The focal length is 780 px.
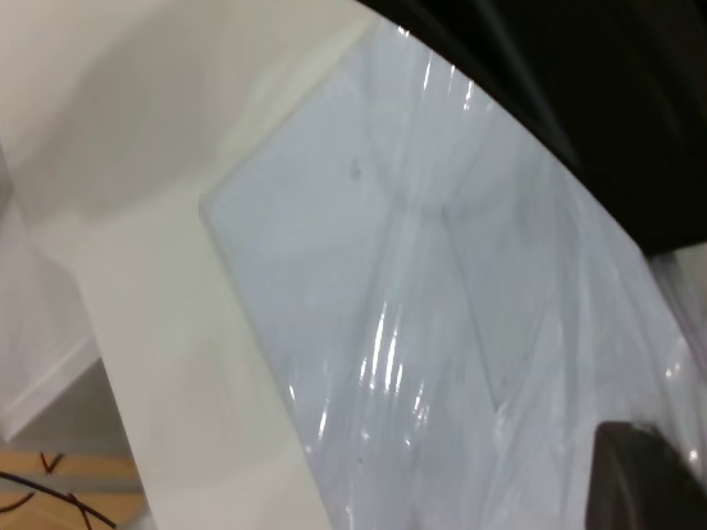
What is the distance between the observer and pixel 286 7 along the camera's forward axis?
39.5 cm

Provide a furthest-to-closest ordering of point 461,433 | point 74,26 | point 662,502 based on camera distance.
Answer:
point 74,26, point 461,433, point 662,502

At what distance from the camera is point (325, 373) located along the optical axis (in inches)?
13.08

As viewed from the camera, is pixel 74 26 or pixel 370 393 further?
pixel 74 26

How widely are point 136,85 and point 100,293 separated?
123mm

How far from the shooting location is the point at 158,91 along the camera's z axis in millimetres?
440

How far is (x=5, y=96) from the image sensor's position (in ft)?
1.747

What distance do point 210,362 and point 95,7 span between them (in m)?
0.260

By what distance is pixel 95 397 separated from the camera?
0.867 meters

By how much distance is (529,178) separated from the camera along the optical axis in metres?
0.293

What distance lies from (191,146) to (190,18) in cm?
7.9

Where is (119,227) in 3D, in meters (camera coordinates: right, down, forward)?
(-0.129, -0.021, 0.433)

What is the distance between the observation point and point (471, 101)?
1.041ft

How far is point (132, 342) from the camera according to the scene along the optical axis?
406 mm

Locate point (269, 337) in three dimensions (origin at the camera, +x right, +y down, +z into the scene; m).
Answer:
(-0.038, 0.033, 0.355)

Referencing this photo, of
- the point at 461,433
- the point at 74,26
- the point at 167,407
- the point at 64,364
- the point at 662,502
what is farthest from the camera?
the point at 64,364

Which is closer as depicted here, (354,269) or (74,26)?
(354,269)

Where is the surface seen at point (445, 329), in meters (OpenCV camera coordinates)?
(0.036, 0.025, 0.302)

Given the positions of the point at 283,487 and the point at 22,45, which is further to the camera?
the point at 22,45

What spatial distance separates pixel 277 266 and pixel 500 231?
113 mm

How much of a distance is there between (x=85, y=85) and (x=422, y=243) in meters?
0.273

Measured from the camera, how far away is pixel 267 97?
15.35 inches

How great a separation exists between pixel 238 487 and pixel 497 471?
4.94 inches
